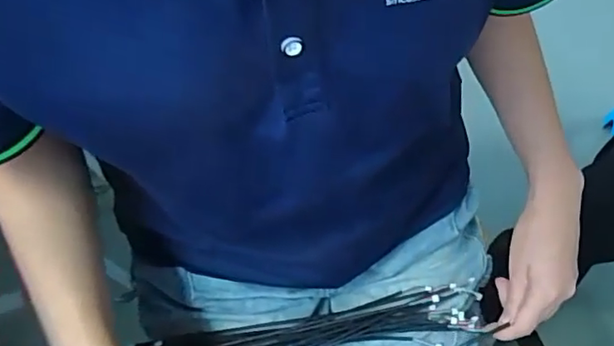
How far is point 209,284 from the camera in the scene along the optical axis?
0.526 meters

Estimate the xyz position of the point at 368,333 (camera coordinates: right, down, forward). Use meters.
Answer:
(0.060, 0.154, 0.530)

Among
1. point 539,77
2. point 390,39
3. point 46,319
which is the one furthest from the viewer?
point 539,77

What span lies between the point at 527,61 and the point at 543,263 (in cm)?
17.0

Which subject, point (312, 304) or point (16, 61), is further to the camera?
point (312, 304)

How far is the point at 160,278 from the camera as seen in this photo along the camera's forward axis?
0.559 metres

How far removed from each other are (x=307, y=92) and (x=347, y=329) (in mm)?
288

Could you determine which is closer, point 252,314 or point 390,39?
point 390,39

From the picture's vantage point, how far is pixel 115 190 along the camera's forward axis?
0.542 meters

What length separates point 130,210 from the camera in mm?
554

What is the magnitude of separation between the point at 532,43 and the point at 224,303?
14.00 inches

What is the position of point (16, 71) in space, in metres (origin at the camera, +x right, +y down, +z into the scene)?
(-0.127, -0.045, 0.281)

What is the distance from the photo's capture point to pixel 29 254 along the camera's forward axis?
0.402m

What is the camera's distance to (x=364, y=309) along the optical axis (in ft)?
1.764

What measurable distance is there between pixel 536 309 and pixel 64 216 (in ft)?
1.148

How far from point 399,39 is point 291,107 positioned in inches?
2.82

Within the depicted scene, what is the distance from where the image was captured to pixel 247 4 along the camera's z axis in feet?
0.894

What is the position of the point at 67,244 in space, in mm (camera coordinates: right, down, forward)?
(-159, 49, 415)

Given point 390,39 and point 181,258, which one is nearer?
point 390,39

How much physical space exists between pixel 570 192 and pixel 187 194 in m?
0.290

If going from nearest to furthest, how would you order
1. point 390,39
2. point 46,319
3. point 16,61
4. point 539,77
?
point 16,61
point 390,39
point 46,319
point 539,77

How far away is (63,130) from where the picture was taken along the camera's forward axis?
0.318 meters

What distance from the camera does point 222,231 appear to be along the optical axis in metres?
0.424
